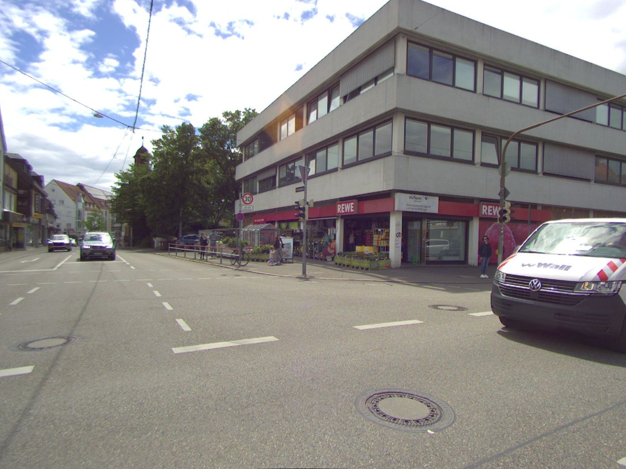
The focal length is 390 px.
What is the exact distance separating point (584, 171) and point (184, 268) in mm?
25270

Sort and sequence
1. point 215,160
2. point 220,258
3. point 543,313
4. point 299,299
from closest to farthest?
point 543,313
point 299,299
point 220,258
point 215,160

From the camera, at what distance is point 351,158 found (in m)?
23.3

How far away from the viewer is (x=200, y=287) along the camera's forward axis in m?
10.9

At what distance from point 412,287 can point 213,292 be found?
236 inches

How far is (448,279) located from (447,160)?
7.39 metres

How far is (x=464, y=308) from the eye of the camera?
27.2 ft

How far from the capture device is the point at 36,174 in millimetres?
48749

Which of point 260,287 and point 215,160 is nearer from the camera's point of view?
point 260,287

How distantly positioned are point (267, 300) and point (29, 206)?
43.9 m

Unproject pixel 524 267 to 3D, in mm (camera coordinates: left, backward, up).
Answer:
(-3483, -6442, -534)

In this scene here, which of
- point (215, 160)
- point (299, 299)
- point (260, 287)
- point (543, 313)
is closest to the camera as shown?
point (543, 313)

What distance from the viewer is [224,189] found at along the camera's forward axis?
47.1 meters

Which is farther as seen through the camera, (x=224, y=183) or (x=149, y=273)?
(x=224, y=183)

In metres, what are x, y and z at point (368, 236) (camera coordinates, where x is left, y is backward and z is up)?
(-3.38, -23.64, -0.10)

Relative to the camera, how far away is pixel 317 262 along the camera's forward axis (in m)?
19.7

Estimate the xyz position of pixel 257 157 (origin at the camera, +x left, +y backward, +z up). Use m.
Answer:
(5.13, -35.33, 6.81)

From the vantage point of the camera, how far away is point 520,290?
21.0ft

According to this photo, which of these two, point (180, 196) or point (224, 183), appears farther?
point (224, 183)

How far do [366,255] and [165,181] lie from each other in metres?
30.6

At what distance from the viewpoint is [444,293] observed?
10.6 meters

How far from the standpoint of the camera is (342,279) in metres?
13.7

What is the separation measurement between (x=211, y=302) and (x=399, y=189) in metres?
12.8
